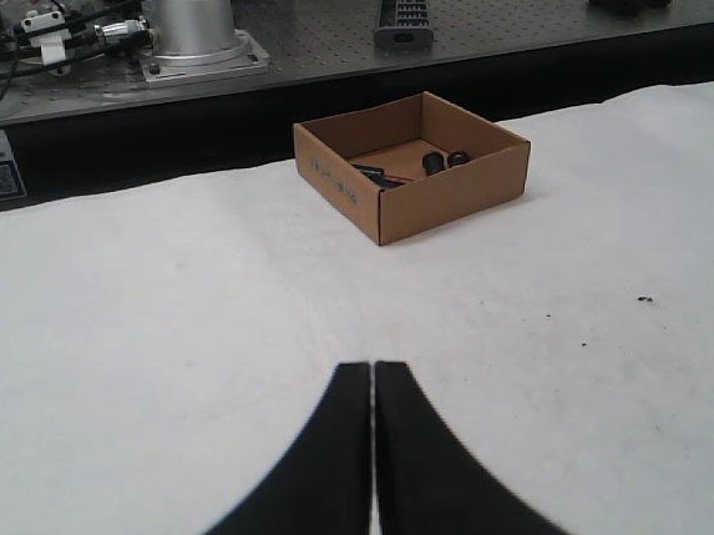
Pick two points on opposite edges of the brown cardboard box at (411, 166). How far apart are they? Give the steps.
Actual size: about 18.0 cm
Opposite edges: (318, 189), (524, 139)
Apparent size = sqrt((524 - 318)^2 + (189 - 139)^2) = 212 px
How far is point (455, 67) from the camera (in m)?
0.688
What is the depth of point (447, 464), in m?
0.080
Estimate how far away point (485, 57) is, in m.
0.694
